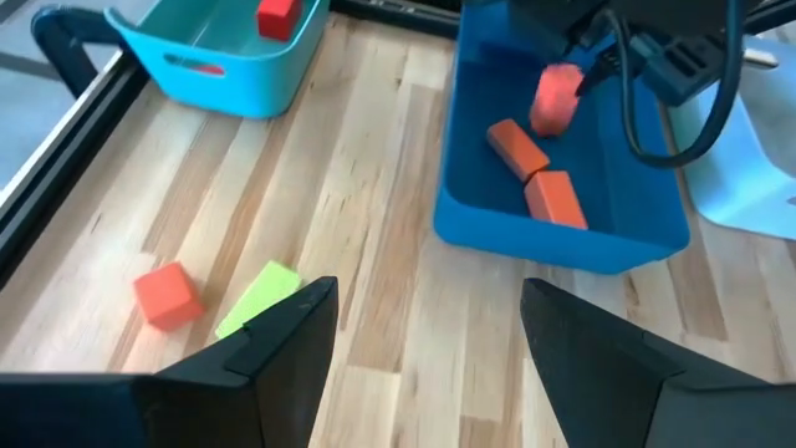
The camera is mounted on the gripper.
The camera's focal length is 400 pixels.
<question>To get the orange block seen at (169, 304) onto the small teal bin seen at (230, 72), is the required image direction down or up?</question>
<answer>Up</answer>
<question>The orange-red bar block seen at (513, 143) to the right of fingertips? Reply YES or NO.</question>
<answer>YES</answer>
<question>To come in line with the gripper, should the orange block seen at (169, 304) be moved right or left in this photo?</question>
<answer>Right</answer>
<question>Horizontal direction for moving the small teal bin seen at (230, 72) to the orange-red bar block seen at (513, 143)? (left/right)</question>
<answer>Right</answer>
